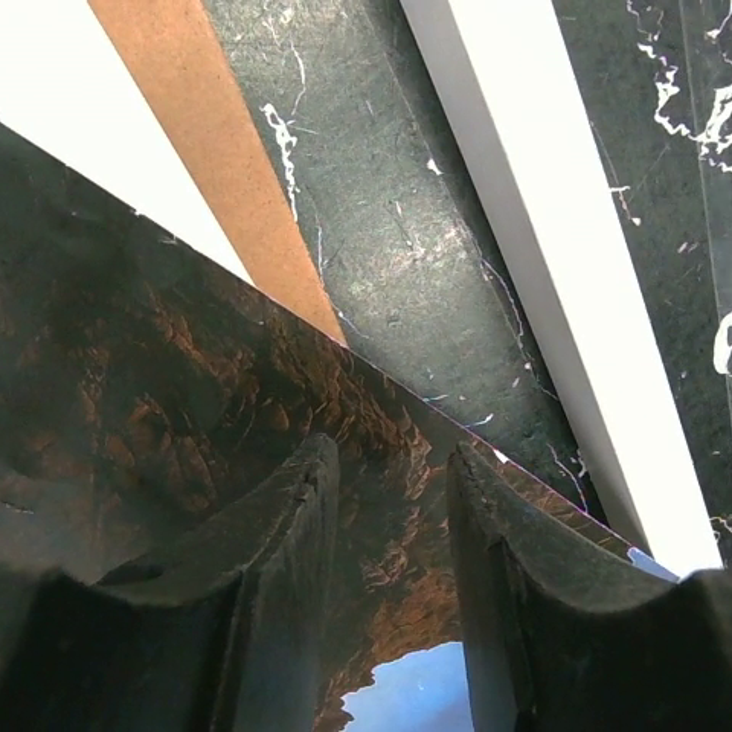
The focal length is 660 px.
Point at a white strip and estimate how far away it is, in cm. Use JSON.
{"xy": [490, 41], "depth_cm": 12.5}
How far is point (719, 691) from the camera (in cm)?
3.2
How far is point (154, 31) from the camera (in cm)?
12.6
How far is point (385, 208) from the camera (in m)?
0.15
